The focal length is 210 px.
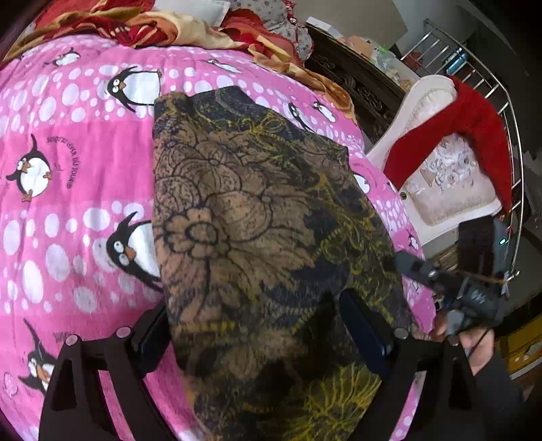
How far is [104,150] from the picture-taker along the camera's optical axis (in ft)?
0.356

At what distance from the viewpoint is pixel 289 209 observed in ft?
0.438

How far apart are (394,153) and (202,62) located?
1.870 ft

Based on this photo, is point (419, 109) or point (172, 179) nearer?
point (172, 179)

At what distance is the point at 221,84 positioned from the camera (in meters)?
0.160

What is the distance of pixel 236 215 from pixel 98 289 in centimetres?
8.9

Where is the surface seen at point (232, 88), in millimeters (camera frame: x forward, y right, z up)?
(164, -28, 138)

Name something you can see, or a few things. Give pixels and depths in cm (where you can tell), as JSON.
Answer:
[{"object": "red garment", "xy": [490, 133]}, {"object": "pink penguin bedspread", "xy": [68, 169]}, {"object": "dark carved cabinet", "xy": [356, 84], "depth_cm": 82.9}, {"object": "metal rail", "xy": [508, 118]}]

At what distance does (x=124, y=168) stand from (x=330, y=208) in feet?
0.506

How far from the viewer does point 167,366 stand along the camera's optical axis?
0.087m

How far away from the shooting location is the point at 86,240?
3.49 inches

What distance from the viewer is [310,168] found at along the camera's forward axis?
172 millimetres

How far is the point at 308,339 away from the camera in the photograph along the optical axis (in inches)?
3.98

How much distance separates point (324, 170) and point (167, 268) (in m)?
0.158

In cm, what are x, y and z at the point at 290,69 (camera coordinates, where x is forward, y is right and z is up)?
(39.1, 6.9, 39.7)

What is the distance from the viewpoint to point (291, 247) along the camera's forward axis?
0.398 feet

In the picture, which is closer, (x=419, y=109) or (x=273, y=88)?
(x=273, y=88)

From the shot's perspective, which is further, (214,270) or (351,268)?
(351,268)
